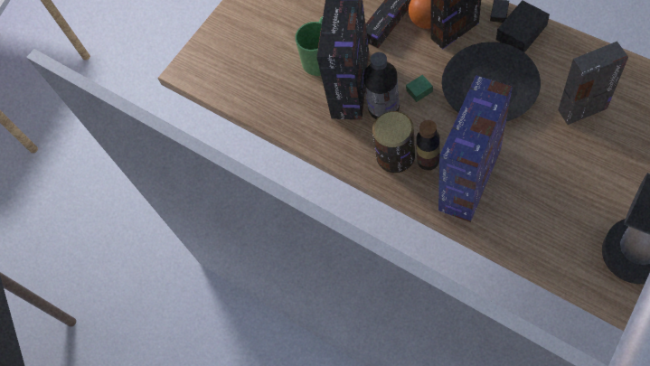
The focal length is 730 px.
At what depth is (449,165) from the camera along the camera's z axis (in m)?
1.163

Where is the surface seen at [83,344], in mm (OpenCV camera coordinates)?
(-692, 464, 2094)

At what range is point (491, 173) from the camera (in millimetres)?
1359

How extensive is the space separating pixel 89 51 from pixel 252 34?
120.3cm

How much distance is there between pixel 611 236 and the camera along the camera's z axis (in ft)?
4.069

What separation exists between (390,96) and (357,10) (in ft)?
0.562

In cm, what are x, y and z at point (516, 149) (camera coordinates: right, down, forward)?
(36.1, -6.3, 137.4)

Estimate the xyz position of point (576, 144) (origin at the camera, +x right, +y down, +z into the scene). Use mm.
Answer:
(469, -73, 1363)

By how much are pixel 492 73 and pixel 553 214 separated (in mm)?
318

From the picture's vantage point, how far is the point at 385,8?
1.515 metres

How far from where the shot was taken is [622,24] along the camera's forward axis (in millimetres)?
2329

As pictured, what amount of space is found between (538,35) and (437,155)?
36.1 centimetres

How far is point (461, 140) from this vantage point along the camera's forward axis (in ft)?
3.781

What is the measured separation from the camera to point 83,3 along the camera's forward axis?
8.752 feet

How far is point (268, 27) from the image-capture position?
157.7cm

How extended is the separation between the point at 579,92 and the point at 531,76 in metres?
0.153

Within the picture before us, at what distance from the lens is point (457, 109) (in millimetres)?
1403
